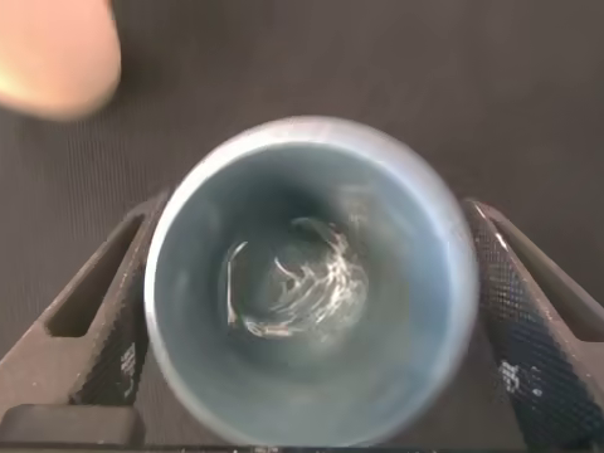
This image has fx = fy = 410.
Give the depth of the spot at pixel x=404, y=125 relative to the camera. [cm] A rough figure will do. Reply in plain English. Maybe 20 centimeters.
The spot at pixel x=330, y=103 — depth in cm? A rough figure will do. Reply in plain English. It's roughly 20 centimeters from the lens.
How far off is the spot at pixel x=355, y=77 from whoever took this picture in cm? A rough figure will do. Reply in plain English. Around 20 centimeters.
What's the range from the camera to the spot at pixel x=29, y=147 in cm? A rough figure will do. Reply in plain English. Maybe 19 centimeters.
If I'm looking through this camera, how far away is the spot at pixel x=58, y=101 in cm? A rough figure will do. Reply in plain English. I'd estimate 17 centimeters.
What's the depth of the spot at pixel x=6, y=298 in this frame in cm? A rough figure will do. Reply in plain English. 18 centimeters.
